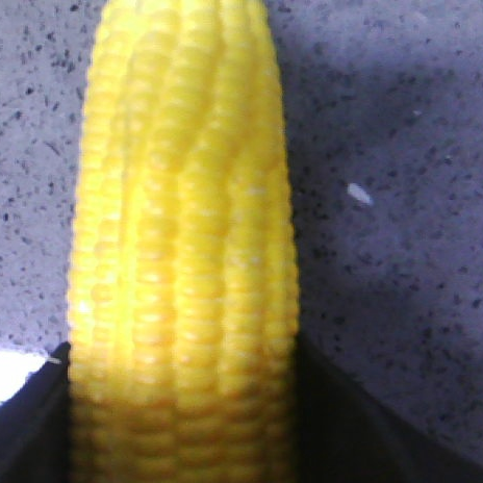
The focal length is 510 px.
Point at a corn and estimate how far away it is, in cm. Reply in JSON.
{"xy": [183, 291], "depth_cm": 9.3}
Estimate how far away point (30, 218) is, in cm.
14.0
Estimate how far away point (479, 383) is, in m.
0.13
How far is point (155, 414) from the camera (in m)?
0.09
